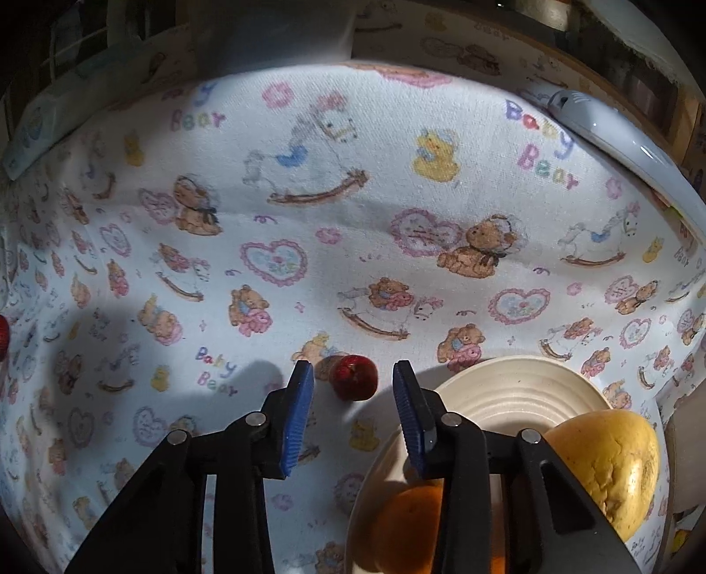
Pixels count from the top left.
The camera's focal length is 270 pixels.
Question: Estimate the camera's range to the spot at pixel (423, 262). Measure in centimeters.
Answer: 11.6

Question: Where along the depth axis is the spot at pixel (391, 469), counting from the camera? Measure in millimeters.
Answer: 102

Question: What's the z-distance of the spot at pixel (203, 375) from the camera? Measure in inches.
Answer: 5.7

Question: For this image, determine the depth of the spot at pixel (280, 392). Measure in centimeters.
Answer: 9.1

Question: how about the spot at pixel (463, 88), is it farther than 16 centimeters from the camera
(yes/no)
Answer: no

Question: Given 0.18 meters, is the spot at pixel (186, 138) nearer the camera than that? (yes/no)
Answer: yes

